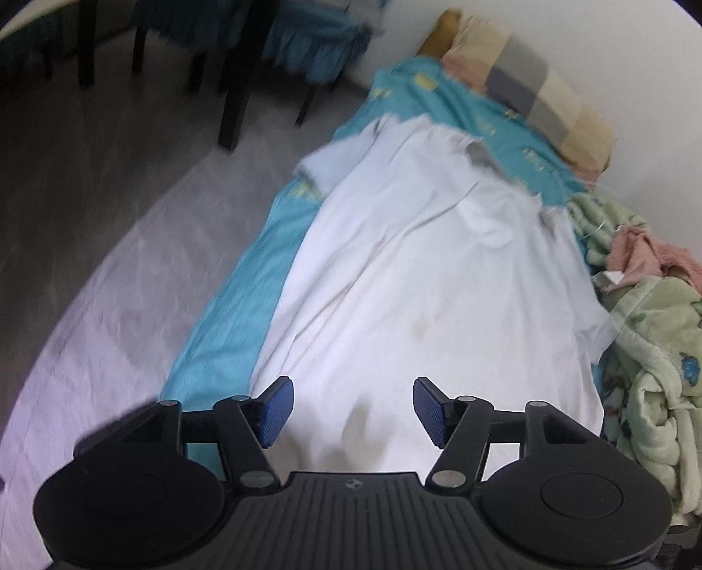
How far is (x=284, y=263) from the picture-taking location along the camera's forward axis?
0.29 m

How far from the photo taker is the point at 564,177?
76.0cm

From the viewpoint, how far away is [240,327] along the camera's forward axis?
251 millimetres

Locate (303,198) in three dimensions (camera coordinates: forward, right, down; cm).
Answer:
(33.8, -5.6, -11.6)

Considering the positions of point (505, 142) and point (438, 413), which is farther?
point (505, 142)

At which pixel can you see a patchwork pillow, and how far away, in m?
(531, 88), 0.742 m

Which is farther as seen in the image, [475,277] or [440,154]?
[440,154]

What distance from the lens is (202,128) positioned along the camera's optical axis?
0.82m

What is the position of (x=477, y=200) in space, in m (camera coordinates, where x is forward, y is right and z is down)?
(0.411, 0.168, -0.144)

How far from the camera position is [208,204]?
735mm

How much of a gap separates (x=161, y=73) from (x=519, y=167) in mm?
1265

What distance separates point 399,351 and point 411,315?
0.04 meters

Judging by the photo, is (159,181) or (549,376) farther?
(159,181)

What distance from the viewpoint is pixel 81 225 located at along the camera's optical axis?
56.1 cm

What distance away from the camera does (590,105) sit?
767 mm

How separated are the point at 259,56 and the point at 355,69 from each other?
2.344ft

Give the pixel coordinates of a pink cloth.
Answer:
(645, 254)

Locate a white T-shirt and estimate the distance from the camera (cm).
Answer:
[417, 281], 30.6 cm

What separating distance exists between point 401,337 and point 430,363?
36 mm

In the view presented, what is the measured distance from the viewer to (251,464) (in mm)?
65

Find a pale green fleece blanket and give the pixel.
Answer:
(650,364)

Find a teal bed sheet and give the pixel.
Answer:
[228, 307]
